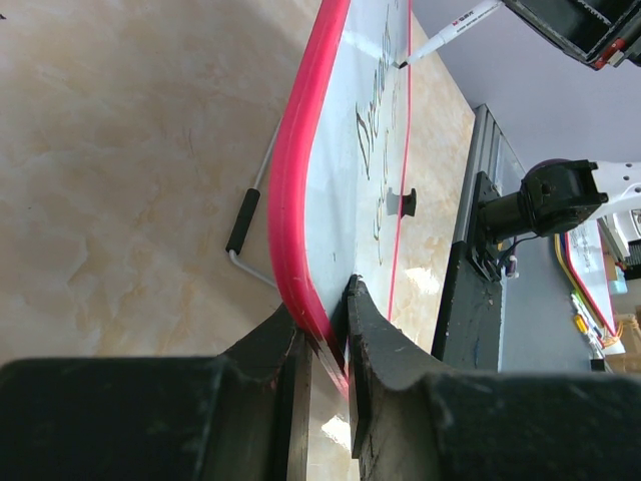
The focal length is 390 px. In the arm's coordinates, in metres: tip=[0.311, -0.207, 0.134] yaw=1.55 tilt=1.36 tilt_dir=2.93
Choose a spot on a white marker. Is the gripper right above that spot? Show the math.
White marker: at (437, 39)
Spot straight below the gripper: (192, 334)
Error right in the image ≈ 0.100 m
Error up in the image ≈ 0.211 m
Image right, in the arm's axes = (cos(yaw), sin(yaw)) = (cos(1.55), sin(1.55)) = (0.021, 1.000)
Image up, in the arm's axes = (-sin(yaw), cos(yaw)) = (-1.000, 0.021)
Move = error right × image right + error up × image up = 0.100 × (0.021, 1.000) + 0.211 × (-1.000, 0.021) = (-0.209, 0.104) m
Target = tip + move = (0.311, -0.207) + (-0.209, 0.104) = (0.102, -0.103) m
Distance to move = √((-0.209)² + 0.104²) = 0.233 m
Lined up (within 0.02 m)? 0.233 ≥ 0.02, so no
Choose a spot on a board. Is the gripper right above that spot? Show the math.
Board: at (339, 157)
Spot straight below the gripper: (192, 334)
Error right in the image ≈ -0.032 m (measured in the arm's xy plane; from this camera angle, the point appears right of the landing spot)
Error up in the image ≈ 0.023 m
Image right, in the arm's axes = (cos(yaw), sin(yaw)) = (cos(1.55), sin(1.55)) = (0.021, 1.000)
Image up, in the arm's axes = (-sin(yaw), cos(yaw)) = (-1.000, 0.021)
Move = error right × image right + error up × image up = -0.032 × (0.021, 1.000) + 0.023 × (-1.000, 0.021) = (-0.024, -0.032) m
Target = tip + move = (0.311, -0.207) + (-0.024, -0.032) = (0.287, -0.239) m
Distance to move = √((-0.024)² + (-0.032)²) = 0.040 m
Lined up (within 0.02 m)? 0.040 ≥ 0.02, so no
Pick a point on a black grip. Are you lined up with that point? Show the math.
Black grip: at (250, 202)
Spot straight below the gripper: (192, 334)
Error right in the image ≈ 0.028 m
Error up in the image ≈ 0.098 m
Image right, in the arm's axes = (cos(yaw), sin(yaw)) = (cos(1.55), sin(1.55)) = (0.021, 1.000)
Image up, in the arm's axes = (-sin(yaw), cos(yaw)) = (-1.000, 0.021)
Move = error right × image right + error up × image up = 0.028 × (0.021, 1.000) + 0.098 × (-1.000, 0.021) = (-0.097, 0.030) m
Target = tip + move = (0.311, -0.207) + (-0.097, 0.030) = (0.214, -0.177) m
Distance to move = √((-0.097)² + 0.030²) = 0.102 m
Lined up (within 0.02 m)? 0.102 ≥ 0.02, so no
